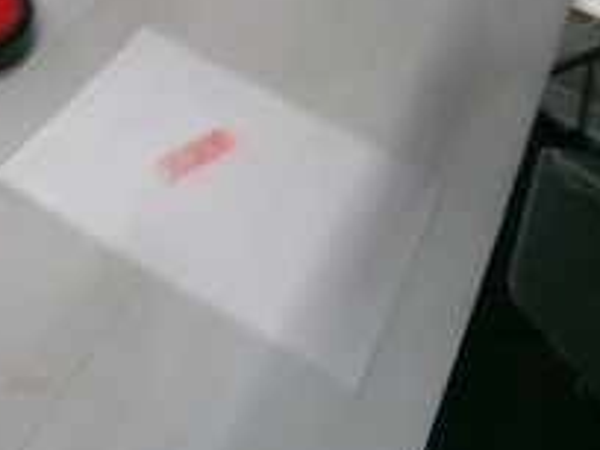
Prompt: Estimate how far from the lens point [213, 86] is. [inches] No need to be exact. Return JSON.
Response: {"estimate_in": 11}

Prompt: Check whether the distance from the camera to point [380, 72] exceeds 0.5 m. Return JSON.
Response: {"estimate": false}

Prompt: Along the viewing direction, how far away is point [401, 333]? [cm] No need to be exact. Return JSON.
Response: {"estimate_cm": 24}

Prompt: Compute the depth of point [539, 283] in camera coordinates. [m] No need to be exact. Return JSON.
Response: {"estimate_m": 0.10}

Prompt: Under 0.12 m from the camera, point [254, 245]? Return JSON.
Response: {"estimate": false}

